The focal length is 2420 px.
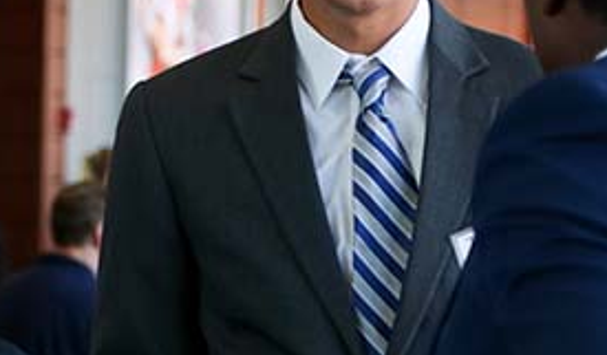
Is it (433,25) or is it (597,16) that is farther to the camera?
(433,25)

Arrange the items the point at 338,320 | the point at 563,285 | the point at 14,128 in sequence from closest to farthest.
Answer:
the point at 563,285
the point at 338,320
the point at 14,128

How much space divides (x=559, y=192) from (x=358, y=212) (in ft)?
2.65

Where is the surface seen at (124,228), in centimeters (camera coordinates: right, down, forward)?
(-17, 5, 233)

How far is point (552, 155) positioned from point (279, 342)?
29.5 inches

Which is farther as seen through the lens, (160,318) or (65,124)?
(65,124)

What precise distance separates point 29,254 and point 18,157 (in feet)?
2.12

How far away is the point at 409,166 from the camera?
2324 millimetres

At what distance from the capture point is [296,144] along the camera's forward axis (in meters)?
2.30

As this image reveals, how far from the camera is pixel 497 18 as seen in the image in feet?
77.7

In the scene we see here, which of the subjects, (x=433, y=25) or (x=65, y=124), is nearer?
(x=433, y=25)

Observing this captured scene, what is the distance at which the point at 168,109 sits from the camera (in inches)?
93.0

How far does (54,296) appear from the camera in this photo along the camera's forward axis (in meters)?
6.31

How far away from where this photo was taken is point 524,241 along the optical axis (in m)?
1.50

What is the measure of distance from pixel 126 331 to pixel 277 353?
170 mm

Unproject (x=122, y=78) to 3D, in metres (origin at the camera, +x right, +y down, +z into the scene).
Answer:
(-1.24, -0.68, 16.51)

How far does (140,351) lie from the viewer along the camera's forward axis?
231 centimetres

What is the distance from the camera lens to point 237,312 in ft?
7.41

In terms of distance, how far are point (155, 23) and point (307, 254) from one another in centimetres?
1464

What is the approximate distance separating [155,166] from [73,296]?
4.00 metres

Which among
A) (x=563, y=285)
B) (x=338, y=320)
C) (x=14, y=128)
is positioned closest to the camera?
(x=563, y=285)

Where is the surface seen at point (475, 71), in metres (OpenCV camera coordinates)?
(0.17, -0.10, 2.37)

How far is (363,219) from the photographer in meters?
2.29
